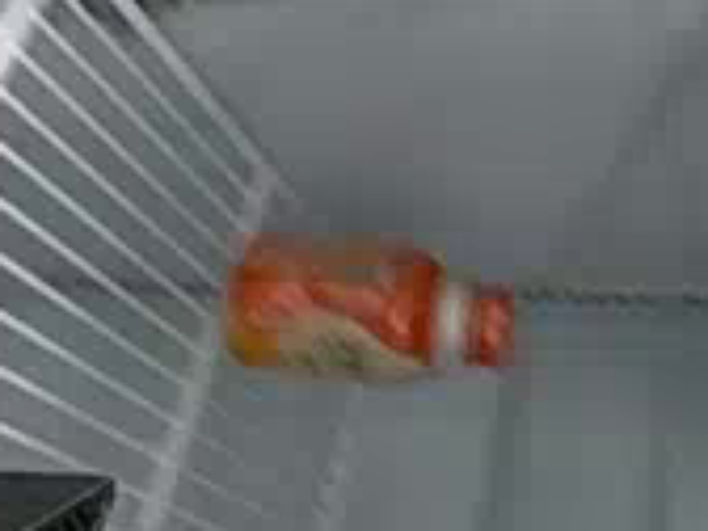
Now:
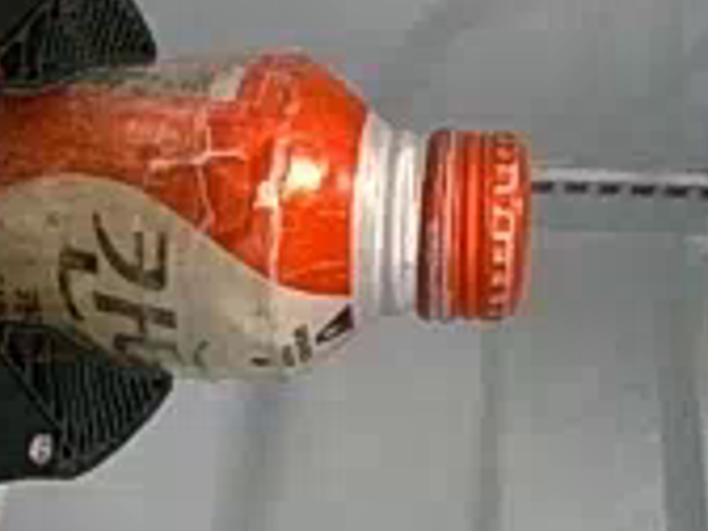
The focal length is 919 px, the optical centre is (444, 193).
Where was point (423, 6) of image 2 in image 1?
[581, 197]
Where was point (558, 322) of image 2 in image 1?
out of view
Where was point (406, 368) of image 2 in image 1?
[602, 429]
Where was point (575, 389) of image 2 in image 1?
out of view
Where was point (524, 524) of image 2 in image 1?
out of view
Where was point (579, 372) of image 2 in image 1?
out of view
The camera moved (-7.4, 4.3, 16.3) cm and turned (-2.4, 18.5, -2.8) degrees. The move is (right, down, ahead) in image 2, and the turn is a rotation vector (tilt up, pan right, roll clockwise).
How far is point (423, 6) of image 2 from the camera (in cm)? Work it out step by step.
In image 1: (581, 197)
Lens distortion: small
Without the rotation = (581, 197) rotated by (2.4, -18.5, 2.8) degrees = (282, 157)
Disparity in y = 157 - 6 = 151 px
Pixels from centre = 157 - 193 = -36 px
Depth = (focal length * move down - pixels from centre * move ahead) / disparity = (919 * 4.3 - (-36) * 16.3) / 151 = (3951.7 - (-586.8)) / 151 = 4538.5 / 151 = 30.1 cm
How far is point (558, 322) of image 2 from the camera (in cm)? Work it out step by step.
In image 1: out of view, so can't triangulate
Depth by eye ~ 39.3 cm
